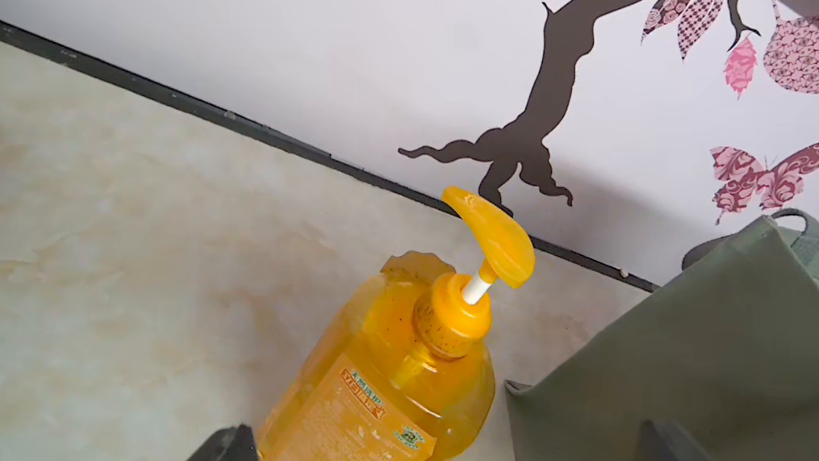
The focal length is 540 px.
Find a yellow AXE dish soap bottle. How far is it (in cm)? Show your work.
Pixel: (389, 399)
Edges: (329, 327), (478, 432)
Span in pixels = √((478 − 329)² + (432 − 327)²) = 182 px
Physical span ≈ 9.2 cm
Depth = focal length × physical span ÷ span in pixels = 540 × 9.2 ÷ 182 = 27.3 cm
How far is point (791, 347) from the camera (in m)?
0.337
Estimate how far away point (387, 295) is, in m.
0.283
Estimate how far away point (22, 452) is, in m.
0.317
